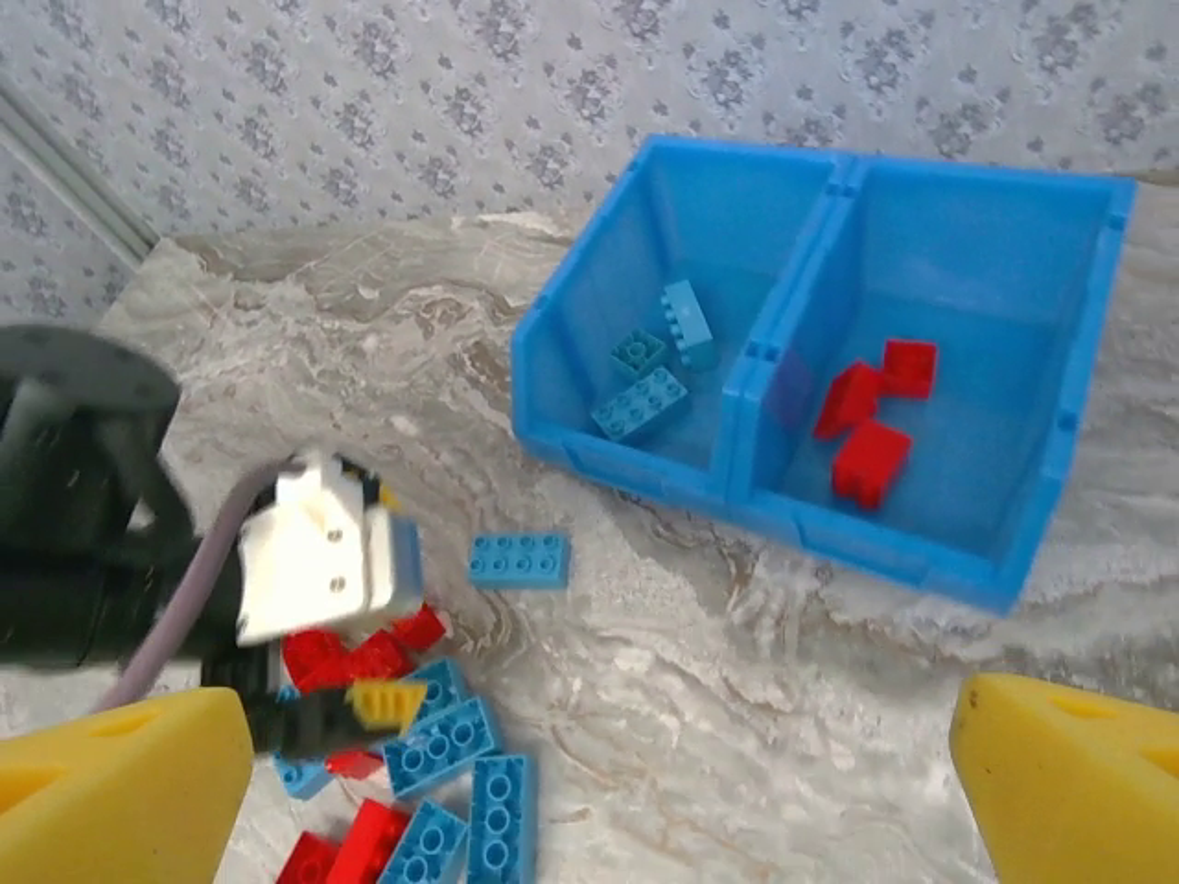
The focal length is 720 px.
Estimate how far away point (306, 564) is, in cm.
27.5
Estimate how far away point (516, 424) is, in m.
0.475
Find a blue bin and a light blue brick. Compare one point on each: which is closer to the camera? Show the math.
Blue bin: at (817, 256), depth ≈ 41.9 cm
Light blue brick: at (682, 308), depth ≈ 52.8 cm
Compare the depths: 41.9 < 52.8
Closer: blue bin
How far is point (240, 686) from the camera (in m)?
0.291
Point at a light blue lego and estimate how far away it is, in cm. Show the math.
Pixel: (501, 848)
Edges: (470, 819), (535, 819)
Size in the image = 535 - 470 = 65 px
Actual size ≈ 3.6 cm
Distance from the camera = focal length * actual size / size in the image = 720 * 3.6 / 65 = 39.9 cm
